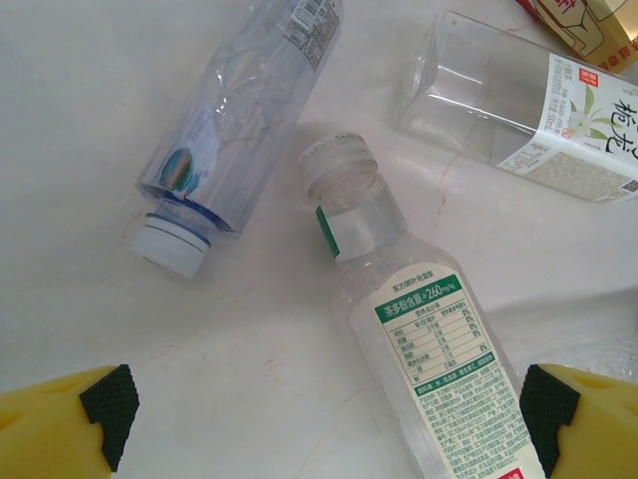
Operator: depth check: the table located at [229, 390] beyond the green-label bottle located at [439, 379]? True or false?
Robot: true
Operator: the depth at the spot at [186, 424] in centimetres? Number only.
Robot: 19.2
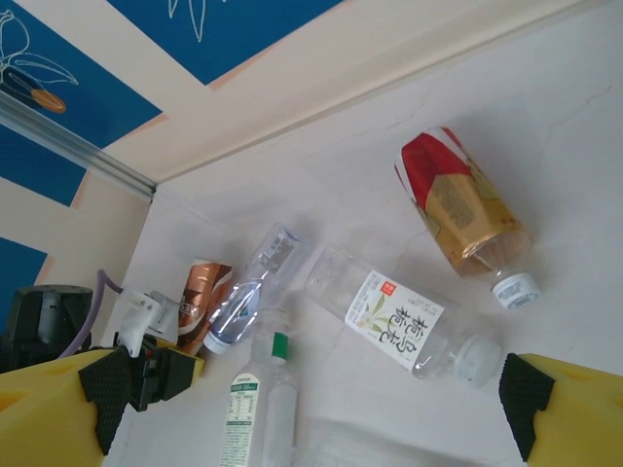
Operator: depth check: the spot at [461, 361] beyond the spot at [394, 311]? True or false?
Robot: false
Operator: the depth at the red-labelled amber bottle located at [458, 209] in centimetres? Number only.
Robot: 32.1
